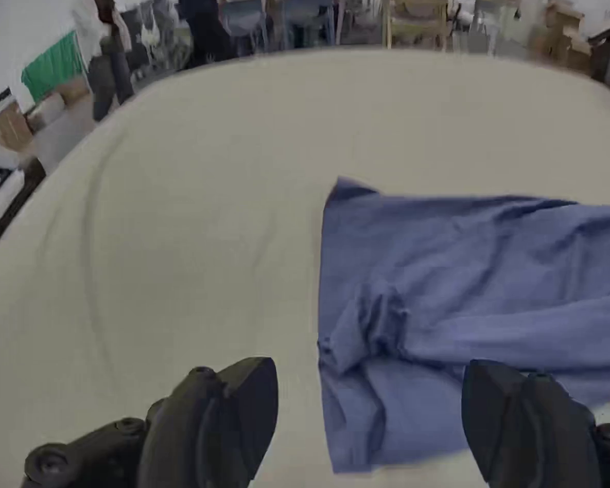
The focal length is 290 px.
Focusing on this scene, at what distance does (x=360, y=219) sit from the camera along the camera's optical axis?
0.301 m

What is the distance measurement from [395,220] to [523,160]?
26.9 cm

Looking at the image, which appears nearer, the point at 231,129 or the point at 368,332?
the point at 368,332

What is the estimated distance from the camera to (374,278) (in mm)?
258

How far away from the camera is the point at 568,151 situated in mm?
355

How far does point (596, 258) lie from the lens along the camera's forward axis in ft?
0.677

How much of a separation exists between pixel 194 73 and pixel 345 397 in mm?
1274

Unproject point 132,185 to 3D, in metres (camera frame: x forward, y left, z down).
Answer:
(0.471, 0.314, -0.100)

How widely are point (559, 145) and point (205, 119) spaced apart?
2.397 feet

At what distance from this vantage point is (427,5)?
1814 millimetres

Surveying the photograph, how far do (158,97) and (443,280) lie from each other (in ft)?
3.484

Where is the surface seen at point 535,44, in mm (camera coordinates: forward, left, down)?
(3428, -4104, -3883)

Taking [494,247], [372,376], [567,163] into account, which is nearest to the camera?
[372,376]

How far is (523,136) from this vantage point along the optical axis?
39.8 cm

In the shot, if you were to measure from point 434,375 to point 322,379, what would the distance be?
0.087 meters

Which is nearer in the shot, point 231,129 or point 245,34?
point 231,129

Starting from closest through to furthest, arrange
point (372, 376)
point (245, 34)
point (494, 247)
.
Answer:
point (372, 376), point (494, 247), point (245, 34)

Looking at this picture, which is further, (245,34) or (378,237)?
(245,34)

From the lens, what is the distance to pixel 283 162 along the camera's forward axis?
422 mm

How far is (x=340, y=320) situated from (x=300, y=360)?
0.153 ft

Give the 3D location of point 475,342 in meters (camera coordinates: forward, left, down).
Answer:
(0.199, -0.134, 0.082)

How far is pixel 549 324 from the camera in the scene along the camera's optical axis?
18.0cm

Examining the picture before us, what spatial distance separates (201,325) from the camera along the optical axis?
266 mm
